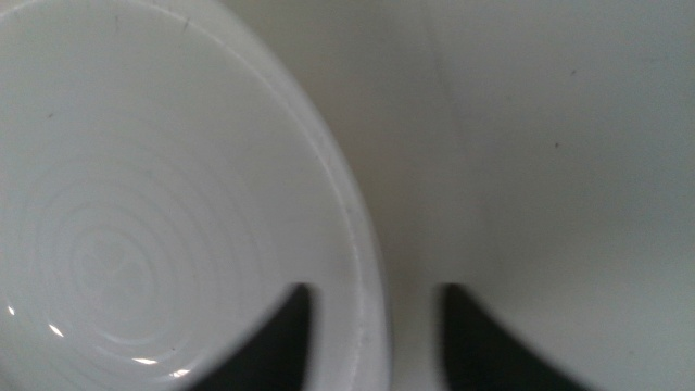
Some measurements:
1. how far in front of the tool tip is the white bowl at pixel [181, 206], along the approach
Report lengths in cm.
2.6 centimeters.
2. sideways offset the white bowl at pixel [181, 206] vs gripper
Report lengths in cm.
Left 5.2 centimeters.
